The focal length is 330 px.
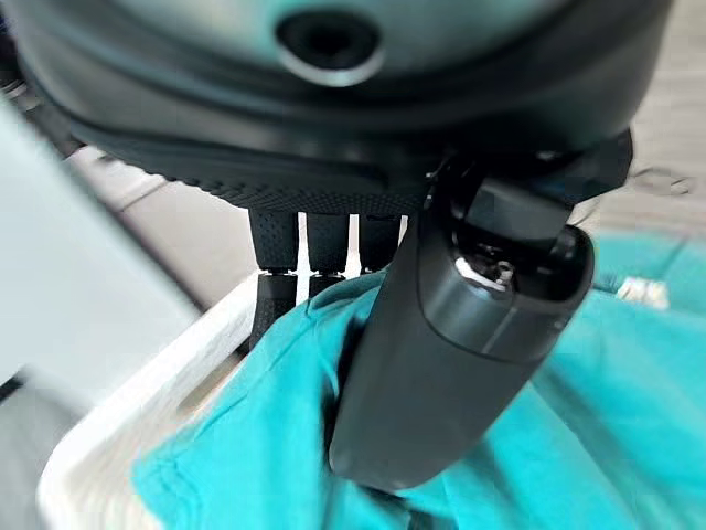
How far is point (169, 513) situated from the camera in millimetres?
107

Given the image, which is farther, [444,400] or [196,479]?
[196,479]

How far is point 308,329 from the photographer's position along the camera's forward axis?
96 millimetres

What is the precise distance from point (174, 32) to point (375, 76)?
2.5cm

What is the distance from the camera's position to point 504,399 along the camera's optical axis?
0.221ft

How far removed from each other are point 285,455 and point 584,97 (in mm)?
105

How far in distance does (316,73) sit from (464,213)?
33mm

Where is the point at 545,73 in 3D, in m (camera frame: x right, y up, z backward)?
(0.024, 0.028, -0.045)

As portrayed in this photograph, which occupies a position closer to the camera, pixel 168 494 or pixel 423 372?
pixel 423 372

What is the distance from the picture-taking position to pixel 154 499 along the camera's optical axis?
109 mm

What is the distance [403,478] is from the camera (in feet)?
0.300

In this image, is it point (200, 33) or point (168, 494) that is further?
point (168, 494)

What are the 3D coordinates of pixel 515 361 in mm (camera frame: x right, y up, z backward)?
(27, -15, -61)

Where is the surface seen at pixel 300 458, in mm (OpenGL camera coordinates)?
(-19, -51, -95)

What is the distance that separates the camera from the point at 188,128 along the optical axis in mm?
52

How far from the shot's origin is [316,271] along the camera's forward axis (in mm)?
136

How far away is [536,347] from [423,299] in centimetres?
2.2

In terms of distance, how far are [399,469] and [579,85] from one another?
0.091 m

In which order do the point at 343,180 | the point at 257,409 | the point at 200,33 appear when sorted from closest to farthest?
the point at 200,33, the point at 343,180, the point at 257,409

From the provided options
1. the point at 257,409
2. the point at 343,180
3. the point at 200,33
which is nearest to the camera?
the point at 200,33

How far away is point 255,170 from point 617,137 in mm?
62

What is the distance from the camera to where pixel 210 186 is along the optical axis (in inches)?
2.63

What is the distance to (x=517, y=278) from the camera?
0.059m
